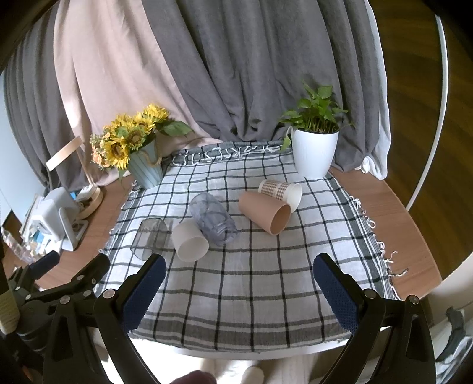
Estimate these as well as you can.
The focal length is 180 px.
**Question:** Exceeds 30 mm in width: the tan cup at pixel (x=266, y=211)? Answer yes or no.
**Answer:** yes

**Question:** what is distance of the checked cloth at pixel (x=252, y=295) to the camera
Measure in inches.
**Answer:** 11.9 in

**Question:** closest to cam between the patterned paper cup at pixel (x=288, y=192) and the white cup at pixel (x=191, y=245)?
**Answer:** the white cup

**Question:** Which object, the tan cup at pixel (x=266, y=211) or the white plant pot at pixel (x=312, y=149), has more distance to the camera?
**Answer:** the white plant pot

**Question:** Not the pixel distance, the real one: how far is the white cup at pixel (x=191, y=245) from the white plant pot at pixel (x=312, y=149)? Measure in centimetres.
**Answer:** 38.7 cm

